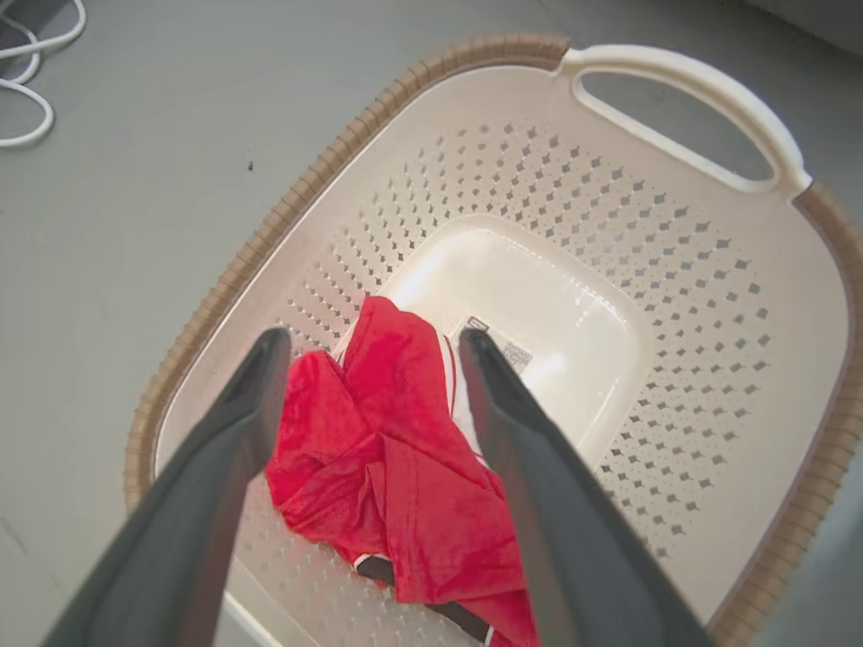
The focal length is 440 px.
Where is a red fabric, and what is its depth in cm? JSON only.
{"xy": [383, 488], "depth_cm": 24.9}
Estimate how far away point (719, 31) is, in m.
0.350
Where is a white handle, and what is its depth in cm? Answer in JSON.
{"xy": [651, 64], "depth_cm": 17.7}
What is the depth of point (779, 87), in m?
0.334
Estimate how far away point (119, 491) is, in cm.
34.0
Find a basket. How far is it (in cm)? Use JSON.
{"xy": [671, 279], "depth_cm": 26.2}
